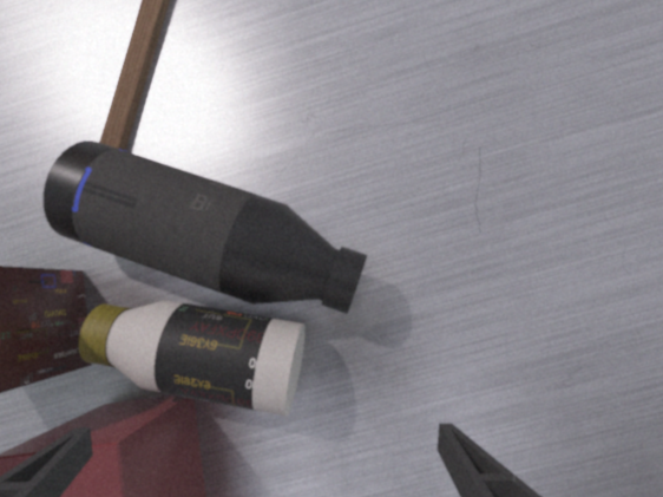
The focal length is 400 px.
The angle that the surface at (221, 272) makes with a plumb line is 55 deg.
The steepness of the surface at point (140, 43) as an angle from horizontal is 0 deg.
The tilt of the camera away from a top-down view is 6 deg.
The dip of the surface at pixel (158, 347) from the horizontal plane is 9 deg.
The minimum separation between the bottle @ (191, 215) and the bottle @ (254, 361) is 6 millimetres.
